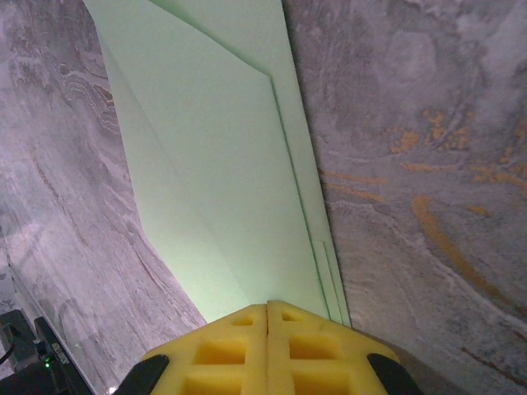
The folded paper at pixel <223, 164> is the target. How far do I shift sideways and vertically to align? No need to be exact. Tell me briefly. Correction is 13 mm left and 41 mm up.
Distance from the jaw tips to the folded paper at pixel <223, 164> along the approach axis? No need to be exact. Tell me briefly. Around 18 mm to go.
